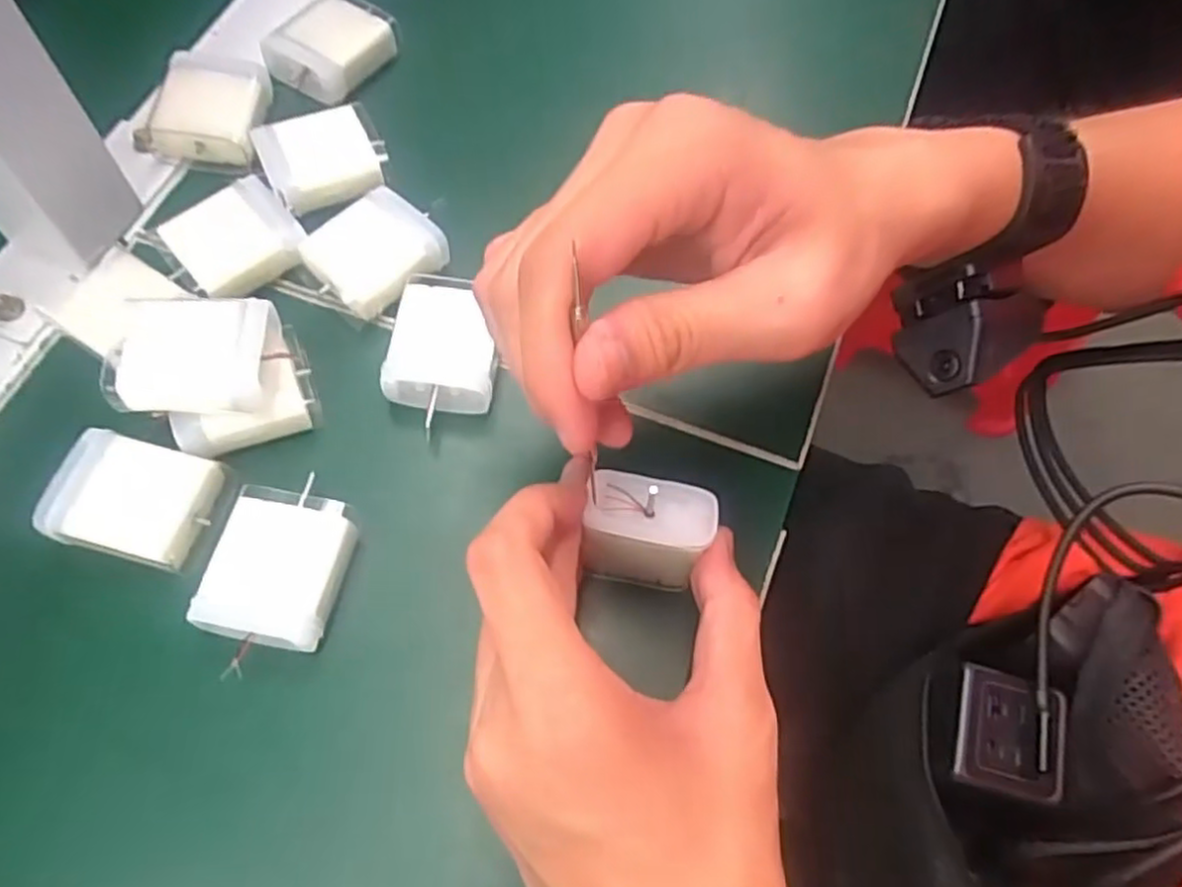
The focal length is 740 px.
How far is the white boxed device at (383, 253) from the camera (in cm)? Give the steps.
Endpoints: (326, 287), (427, 216)
Real size ≈ 5.1 cm
Apparent size = sqrt((427 - 326)^2 + (287 - 216)^2) = 123 px
Distance = focal length * real size / apparent size = 740 * 5.1 / 123 = 30.7 cm
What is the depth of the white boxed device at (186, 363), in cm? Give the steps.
Endpoints: (116, 356), (265, 356)
Real size ≈ 5.3 cm
Apparent size = 265 - 116 = 149 px
Distance = focal length * real size / apparent size = 740 * 5.3 / 149 = 26.3 cm
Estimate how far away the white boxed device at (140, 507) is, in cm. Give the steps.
Endpoints: (53, 476), (209, 524)
Real size ≈ 5.7 cm
Apparent size = sqrt((209 - 53)^2 + (524 - 476)^2) = 163 px
Distance = focal length * real size / apparent size = 740 * 5.7 / 163 = 25.9 cm
